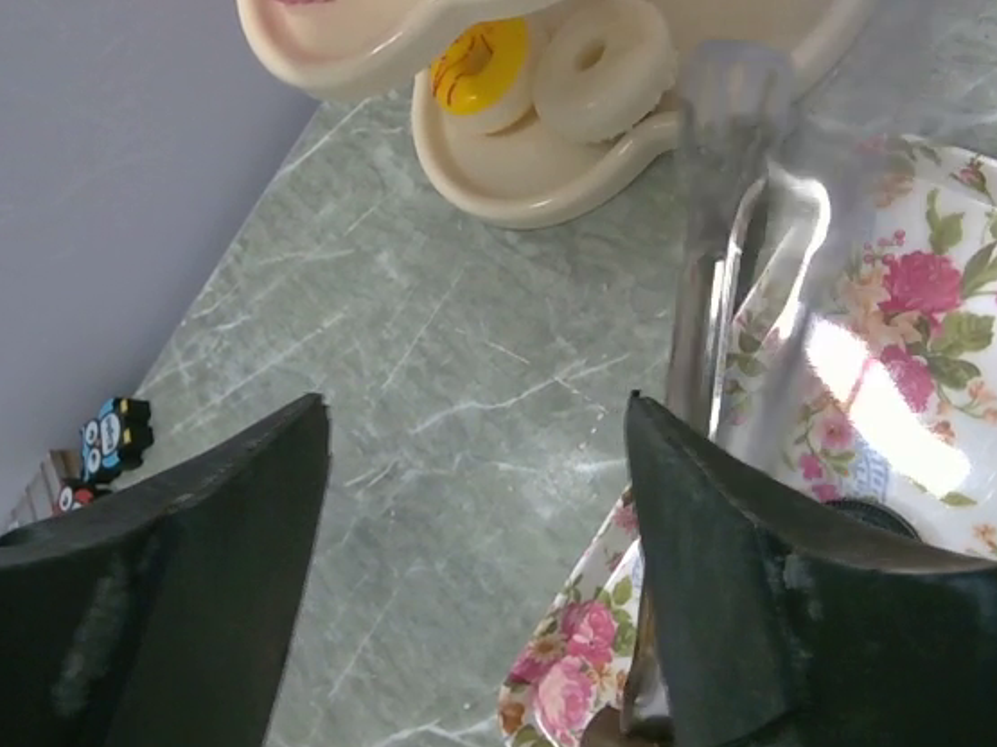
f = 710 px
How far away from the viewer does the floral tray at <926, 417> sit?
24.8 cm
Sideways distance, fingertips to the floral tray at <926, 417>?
right 15.5 cm
